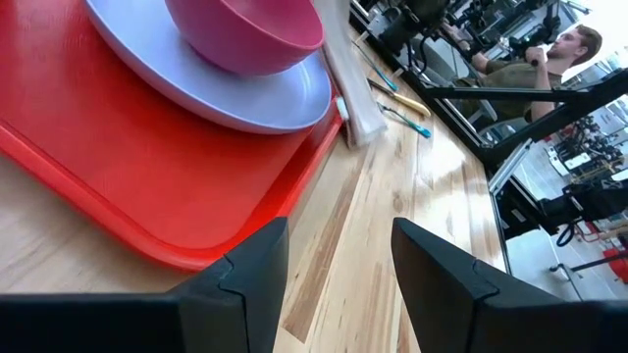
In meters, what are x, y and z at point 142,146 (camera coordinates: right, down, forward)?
(-0.117, -0.022, 0.214)

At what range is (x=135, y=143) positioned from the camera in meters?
0.21

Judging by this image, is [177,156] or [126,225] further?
[177,156]

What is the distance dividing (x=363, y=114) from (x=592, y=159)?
5.01 m

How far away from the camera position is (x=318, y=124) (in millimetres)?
367

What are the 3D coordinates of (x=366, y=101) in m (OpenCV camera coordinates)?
(0.068, -0.105, 0.427)

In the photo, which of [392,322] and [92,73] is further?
[392,322]

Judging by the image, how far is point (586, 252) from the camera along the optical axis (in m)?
4.00

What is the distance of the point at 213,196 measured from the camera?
0.23m

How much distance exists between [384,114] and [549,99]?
0.38 m

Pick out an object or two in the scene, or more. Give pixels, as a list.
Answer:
- person [549, 54]

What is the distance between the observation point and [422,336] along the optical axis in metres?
0.08

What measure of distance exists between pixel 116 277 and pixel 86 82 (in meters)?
0.13

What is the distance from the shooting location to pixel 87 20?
0.24 metres

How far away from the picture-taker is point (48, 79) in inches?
7.74

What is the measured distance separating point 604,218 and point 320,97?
30.12 inches

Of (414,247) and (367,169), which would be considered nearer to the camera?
(414,247)

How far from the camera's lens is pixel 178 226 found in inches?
7.88
